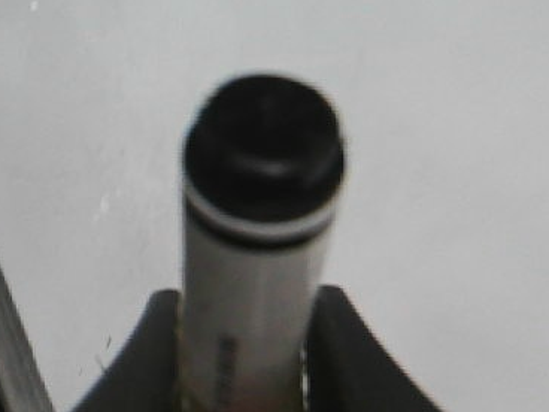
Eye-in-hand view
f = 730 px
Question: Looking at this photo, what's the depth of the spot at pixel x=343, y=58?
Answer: ~0.332m

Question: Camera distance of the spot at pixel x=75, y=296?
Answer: ~0.336m

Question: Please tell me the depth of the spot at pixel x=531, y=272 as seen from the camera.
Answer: ~0.270m

